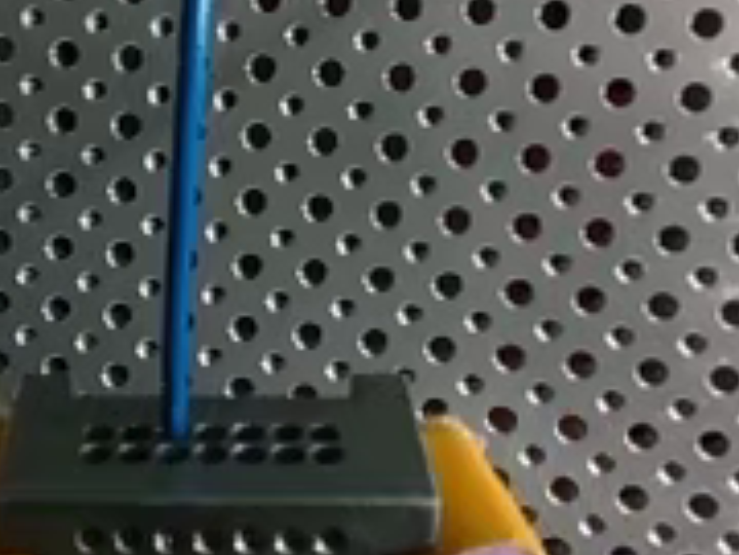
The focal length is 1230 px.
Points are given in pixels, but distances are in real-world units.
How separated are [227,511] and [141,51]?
0.27 meters

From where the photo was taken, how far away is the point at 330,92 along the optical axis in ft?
1.19

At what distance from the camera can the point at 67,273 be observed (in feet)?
1.24

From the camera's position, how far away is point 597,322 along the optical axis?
1.236 ft

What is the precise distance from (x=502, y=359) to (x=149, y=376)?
11.0 cm

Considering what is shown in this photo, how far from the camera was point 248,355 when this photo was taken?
383 mm

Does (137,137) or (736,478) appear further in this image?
(736,478)

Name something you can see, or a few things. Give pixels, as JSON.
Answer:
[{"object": "thin blue cable", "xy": [203, 96]}, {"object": "dark grey rectangular connector", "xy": [215, 470]}]

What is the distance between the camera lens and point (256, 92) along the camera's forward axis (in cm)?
36.3

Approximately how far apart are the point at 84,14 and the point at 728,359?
0.702 ft

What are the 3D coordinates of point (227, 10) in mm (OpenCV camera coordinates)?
(-41, -78, 357)

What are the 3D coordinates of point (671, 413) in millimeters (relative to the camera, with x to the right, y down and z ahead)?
(88, 40, 384)

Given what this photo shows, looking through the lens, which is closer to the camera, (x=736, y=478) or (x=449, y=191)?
(x=449, y=191)

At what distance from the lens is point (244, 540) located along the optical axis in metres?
0.11

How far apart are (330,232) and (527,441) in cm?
8.8

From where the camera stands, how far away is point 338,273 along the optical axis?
376mm

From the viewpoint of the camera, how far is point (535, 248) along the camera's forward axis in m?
0.37
